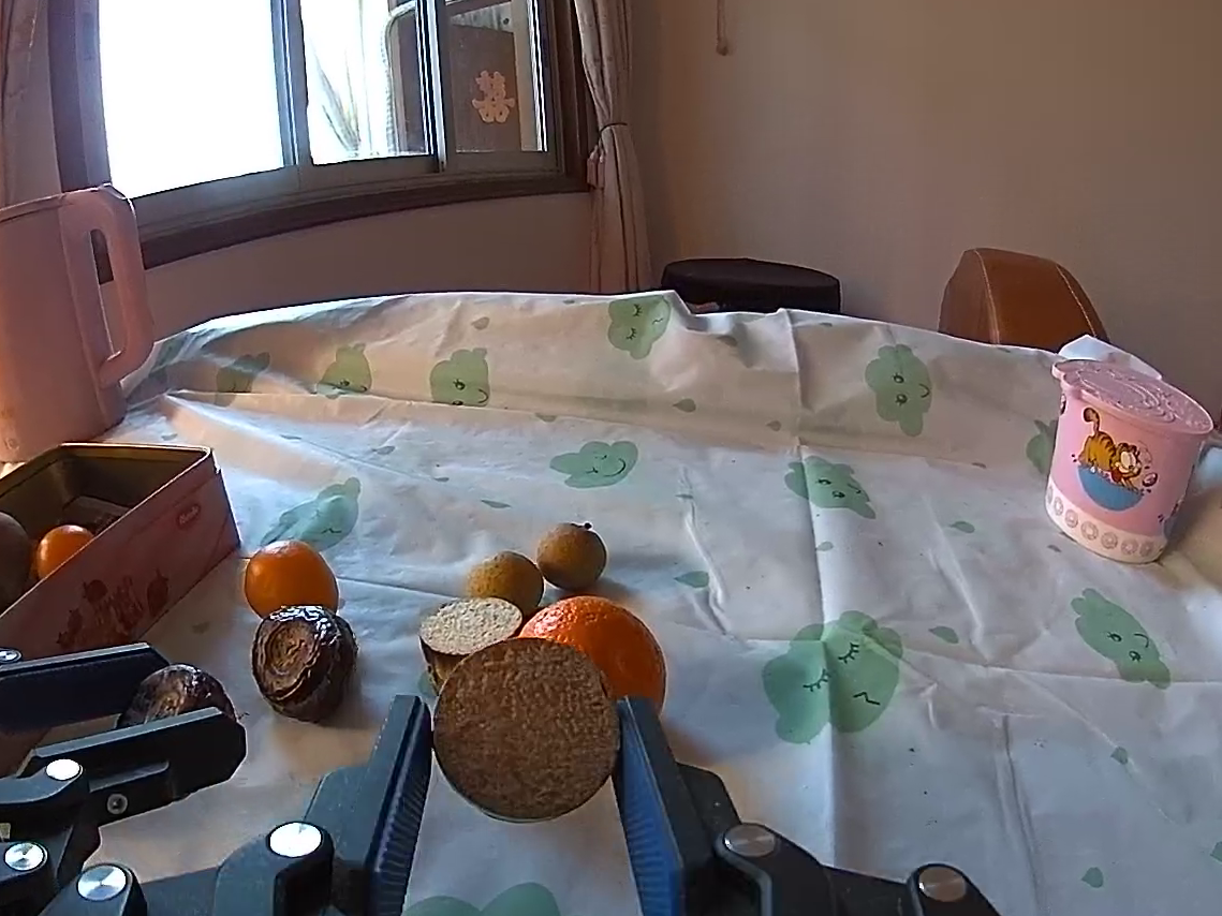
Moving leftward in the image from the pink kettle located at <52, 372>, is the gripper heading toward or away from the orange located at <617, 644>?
away from

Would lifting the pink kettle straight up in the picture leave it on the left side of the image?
yes

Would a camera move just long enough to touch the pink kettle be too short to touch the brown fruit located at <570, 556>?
no

